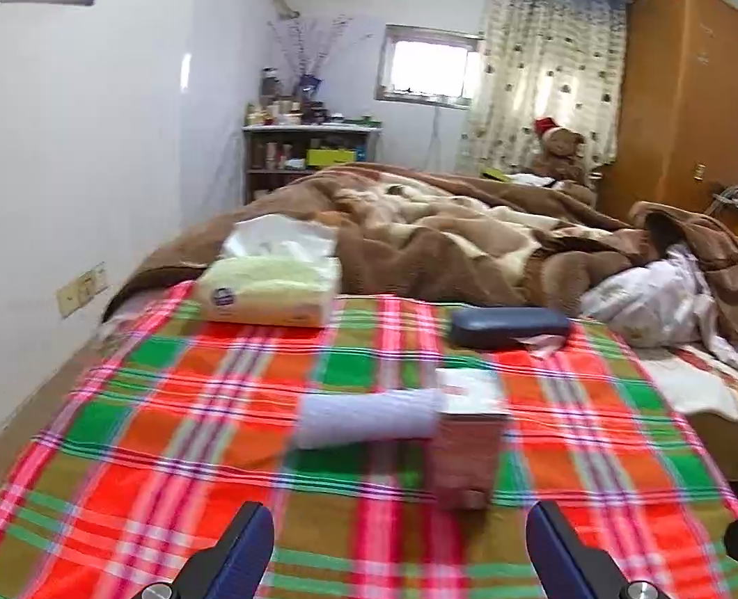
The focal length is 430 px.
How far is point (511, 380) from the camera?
0.36 meters

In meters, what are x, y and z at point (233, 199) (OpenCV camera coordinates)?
(-0.730, -0.567, 2.218)

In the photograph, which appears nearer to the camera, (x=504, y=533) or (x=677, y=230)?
(x=504, y=533)

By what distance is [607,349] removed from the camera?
44.1 centimetres

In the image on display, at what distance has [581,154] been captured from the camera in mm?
2350

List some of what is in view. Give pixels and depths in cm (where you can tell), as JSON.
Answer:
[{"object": "wooden wardrobe", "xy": [687, 101], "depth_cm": 152.0}, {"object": "small window", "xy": [427, 73]}, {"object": "white roll", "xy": [367, 421], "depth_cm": 25.6}, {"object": "patterned curtain", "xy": [548, 80], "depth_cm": 226.9}]

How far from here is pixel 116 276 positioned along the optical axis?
51.36 inches

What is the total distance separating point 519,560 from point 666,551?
0.11m

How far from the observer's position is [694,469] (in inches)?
10.22

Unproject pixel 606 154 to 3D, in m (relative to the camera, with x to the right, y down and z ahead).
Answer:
(1.432, -0.994, 2.298)

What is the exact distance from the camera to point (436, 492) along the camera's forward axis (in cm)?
22.1

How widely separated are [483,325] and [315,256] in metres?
0.19

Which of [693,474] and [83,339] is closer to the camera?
[693,474]

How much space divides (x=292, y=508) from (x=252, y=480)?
1.35 inches

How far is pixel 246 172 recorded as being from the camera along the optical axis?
2.33m

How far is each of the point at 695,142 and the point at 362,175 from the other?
1652 millimetres

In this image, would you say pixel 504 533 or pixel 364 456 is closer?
pixel 504 533

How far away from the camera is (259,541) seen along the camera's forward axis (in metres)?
0.09
